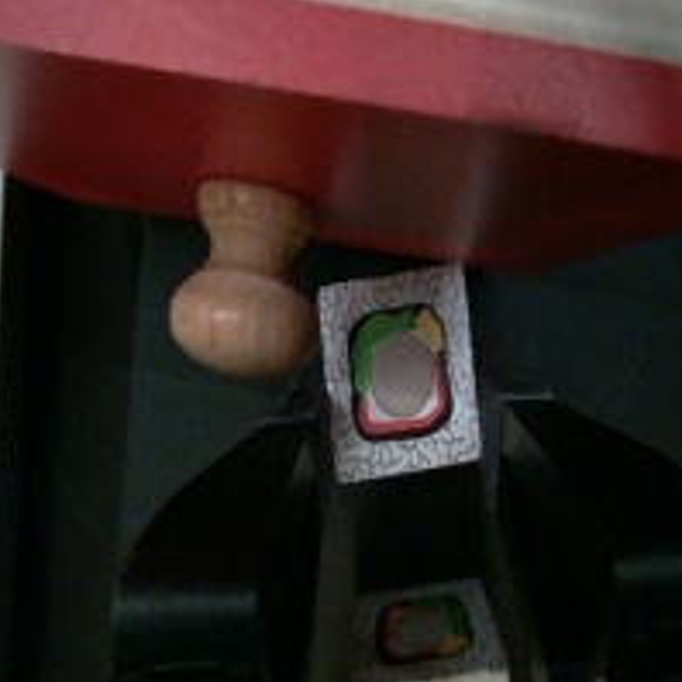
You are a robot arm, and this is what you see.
Is the surface at 291,349 more in the foreground than the surface at 91,583? Reply YES or NO.
Answer:
YES.
